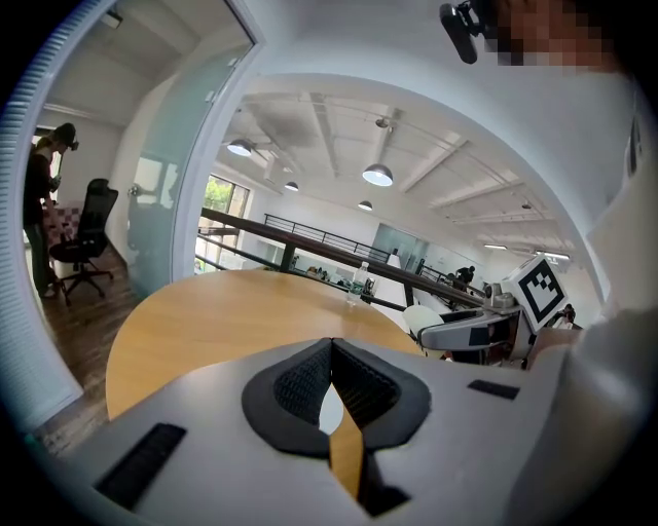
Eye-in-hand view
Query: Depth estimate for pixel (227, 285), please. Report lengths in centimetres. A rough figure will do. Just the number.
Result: 58
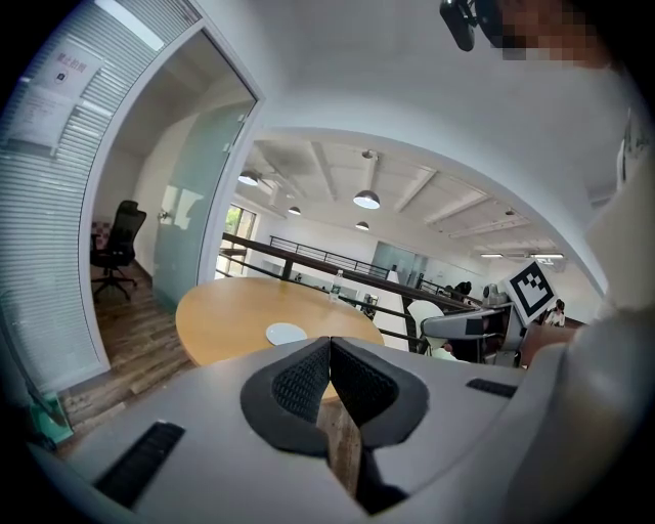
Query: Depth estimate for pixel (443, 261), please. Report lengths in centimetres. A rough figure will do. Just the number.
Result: 623
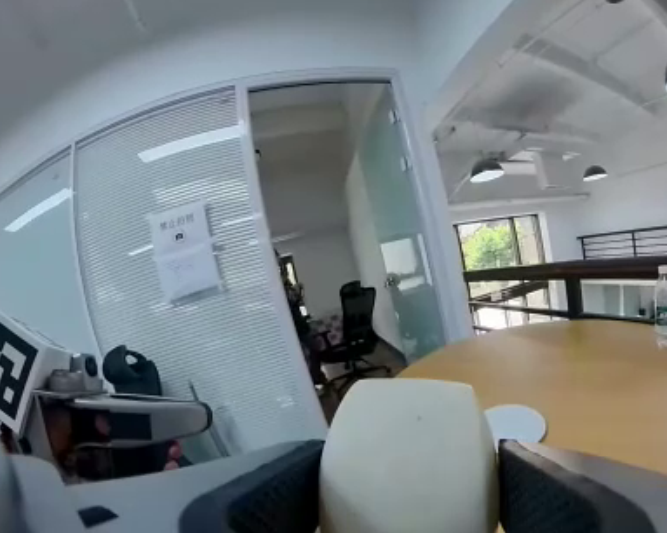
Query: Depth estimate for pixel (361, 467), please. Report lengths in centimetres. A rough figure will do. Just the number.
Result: 7
